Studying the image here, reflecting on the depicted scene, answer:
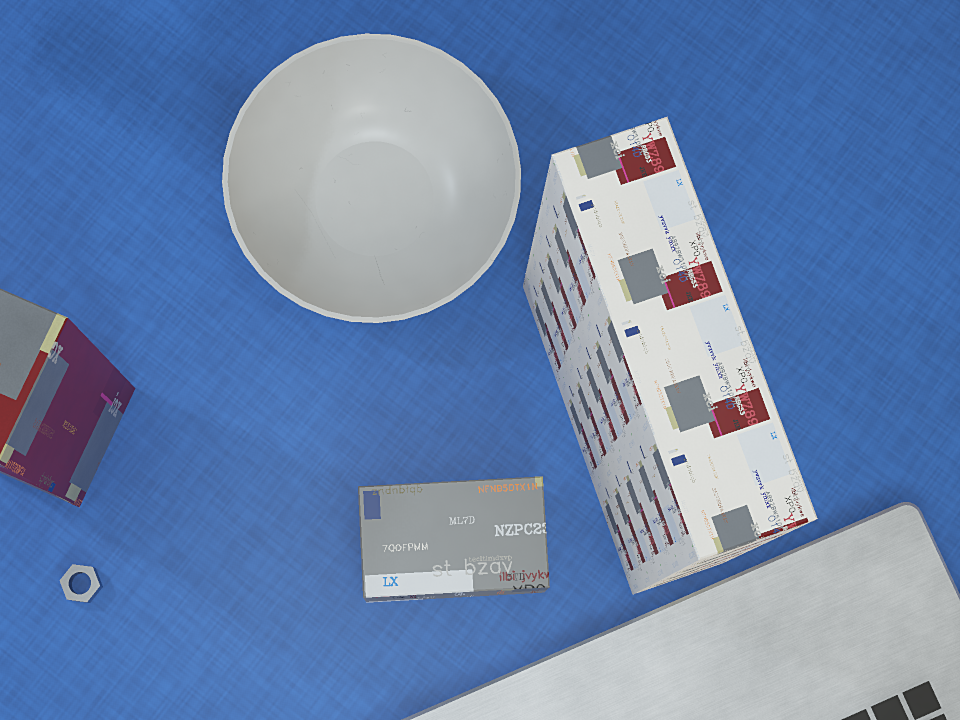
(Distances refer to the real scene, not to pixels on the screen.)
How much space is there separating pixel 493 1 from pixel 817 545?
363 millimetres

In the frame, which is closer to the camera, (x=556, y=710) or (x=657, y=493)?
(x=657, y=493)

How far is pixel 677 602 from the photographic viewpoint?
3.478ft

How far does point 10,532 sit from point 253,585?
13.7 cm

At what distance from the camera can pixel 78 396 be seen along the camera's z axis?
96.4cm

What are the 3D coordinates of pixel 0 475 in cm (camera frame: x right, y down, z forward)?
(-26.5, 6.4, 107.4)

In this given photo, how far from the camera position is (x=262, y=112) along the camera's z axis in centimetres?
107.4

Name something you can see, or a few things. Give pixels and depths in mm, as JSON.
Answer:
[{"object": "nut", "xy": [70, 577], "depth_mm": 1056}, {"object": "box", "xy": [657, 361], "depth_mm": 818}]

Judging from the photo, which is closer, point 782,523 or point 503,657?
point 782,523

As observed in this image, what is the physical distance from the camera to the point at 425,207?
1.102 m

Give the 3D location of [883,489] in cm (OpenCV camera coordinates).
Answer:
(22.6, 7.2, 108.5)

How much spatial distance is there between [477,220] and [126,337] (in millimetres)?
208

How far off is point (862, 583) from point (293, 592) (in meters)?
0.312

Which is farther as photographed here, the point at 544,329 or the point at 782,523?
the point at 544,329

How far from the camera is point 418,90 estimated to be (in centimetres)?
109.5

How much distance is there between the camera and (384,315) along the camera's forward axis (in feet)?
3.434

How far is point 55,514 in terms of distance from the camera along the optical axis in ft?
3.515

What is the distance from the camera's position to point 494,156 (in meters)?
1.080
